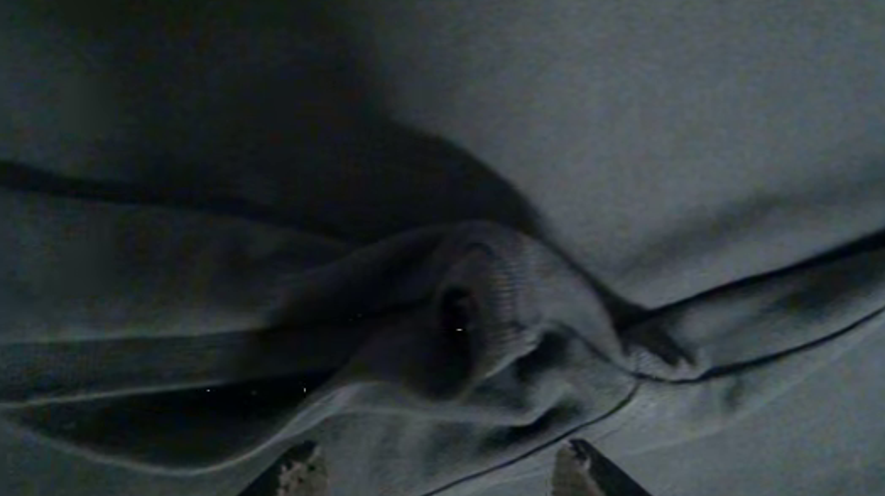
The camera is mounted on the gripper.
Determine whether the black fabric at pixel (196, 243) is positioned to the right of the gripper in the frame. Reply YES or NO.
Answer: NO
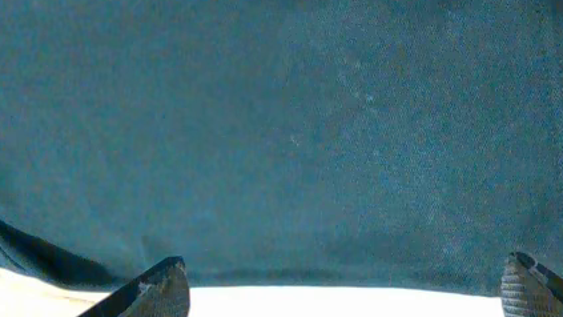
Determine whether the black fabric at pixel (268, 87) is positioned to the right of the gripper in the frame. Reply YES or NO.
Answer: NO
